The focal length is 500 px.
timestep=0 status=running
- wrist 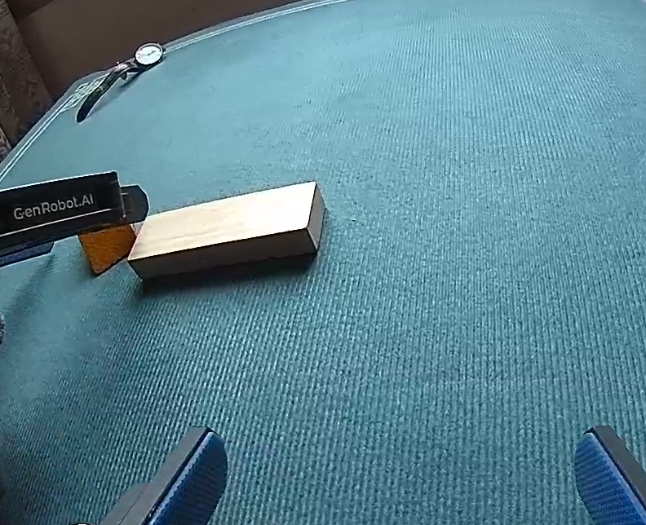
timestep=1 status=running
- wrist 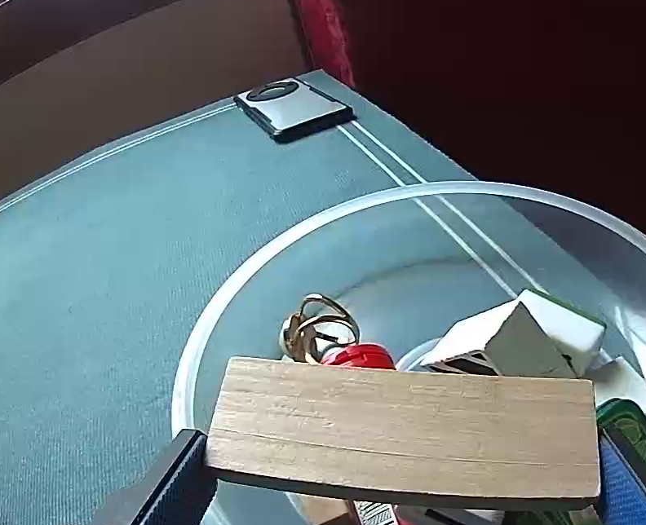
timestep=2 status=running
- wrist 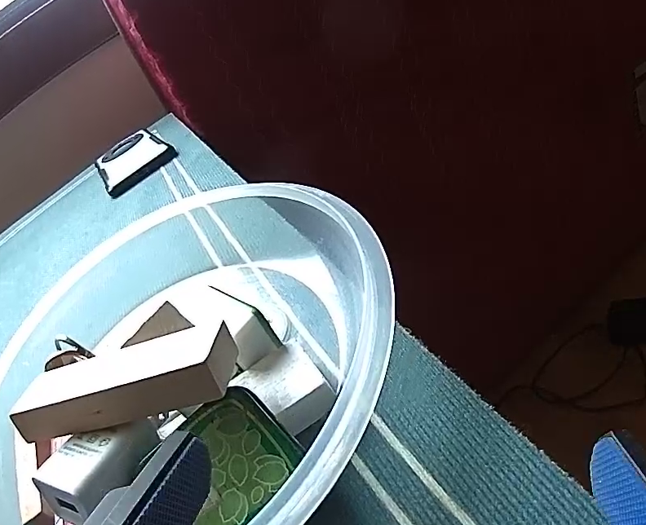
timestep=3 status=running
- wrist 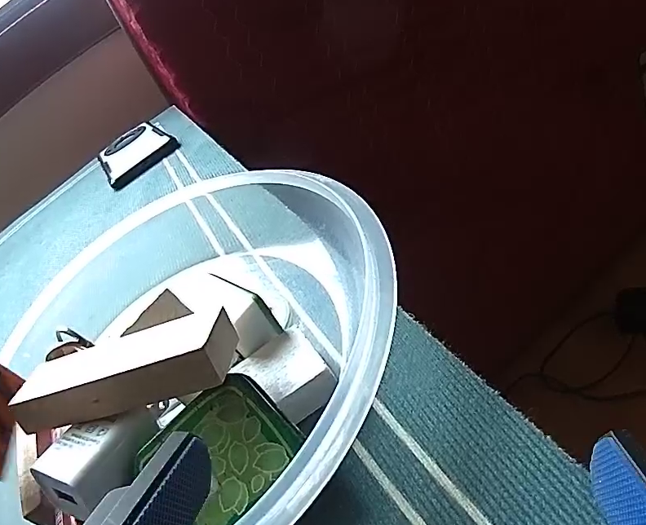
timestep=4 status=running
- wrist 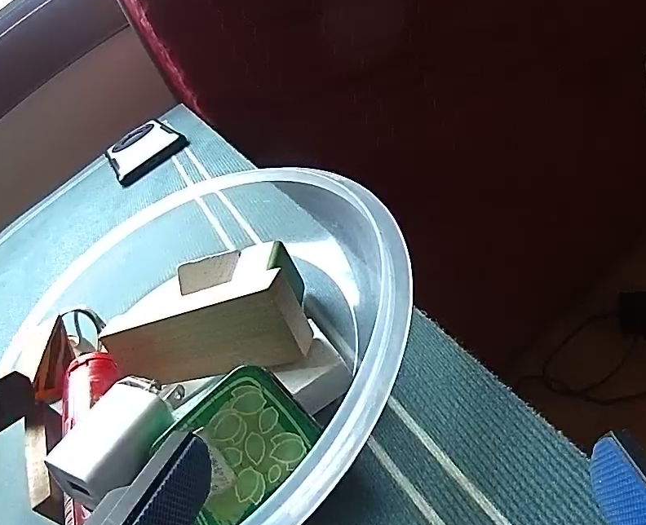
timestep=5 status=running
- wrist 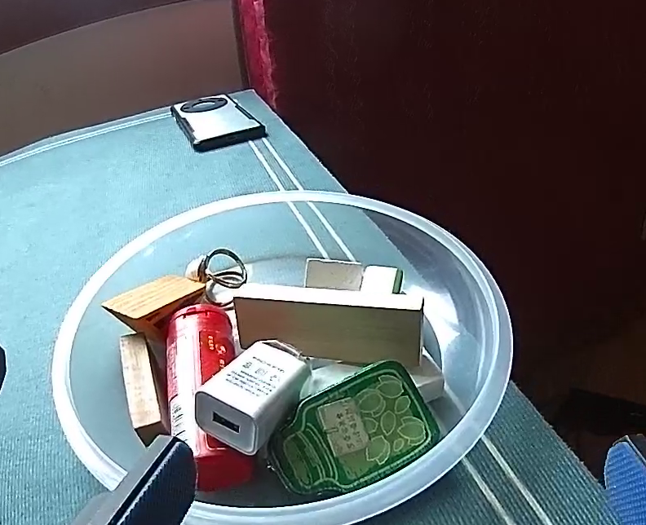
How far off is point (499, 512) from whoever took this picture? 180mm
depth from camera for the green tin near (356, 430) 189mm
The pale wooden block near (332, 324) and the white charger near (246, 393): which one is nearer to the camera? the white charger
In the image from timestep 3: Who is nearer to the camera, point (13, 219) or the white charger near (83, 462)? the white charger near (83, 462)
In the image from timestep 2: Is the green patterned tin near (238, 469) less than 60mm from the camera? no
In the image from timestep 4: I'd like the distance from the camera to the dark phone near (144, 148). 495mm
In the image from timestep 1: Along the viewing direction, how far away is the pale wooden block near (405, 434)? 103mm
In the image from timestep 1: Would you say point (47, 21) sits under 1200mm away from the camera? yes
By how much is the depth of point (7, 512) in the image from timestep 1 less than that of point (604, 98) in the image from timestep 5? 541mm
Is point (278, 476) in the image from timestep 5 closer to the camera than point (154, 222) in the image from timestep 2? yes
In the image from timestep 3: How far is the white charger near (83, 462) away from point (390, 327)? 107mm
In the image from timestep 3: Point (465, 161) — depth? 697mm
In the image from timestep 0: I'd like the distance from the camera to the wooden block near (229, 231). 209mm
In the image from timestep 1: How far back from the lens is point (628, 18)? 554mm
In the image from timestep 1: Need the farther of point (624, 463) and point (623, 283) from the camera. point (623, 283)
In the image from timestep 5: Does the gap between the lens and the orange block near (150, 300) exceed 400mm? no
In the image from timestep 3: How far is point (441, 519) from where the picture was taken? 130mm
